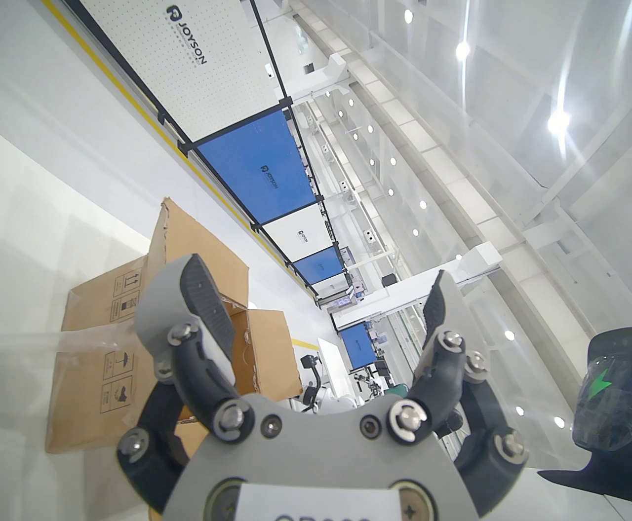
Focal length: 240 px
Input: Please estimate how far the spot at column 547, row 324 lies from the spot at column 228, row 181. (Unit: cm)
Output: 617.6 cm.
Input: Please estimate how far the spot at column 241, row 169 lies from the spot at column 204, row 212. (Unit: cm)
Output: 75.4 cm.
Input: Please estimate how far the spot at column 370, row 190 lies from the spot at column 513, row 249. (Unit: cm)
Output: 450.9 cm.
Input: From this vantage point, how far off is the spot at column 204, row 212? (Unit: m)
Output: 2.295 m.
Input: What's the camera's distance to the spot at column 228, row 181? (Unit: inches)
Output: 109.8 in.
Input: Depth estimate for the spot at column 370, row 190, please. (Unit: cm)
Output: 804.9 cm.
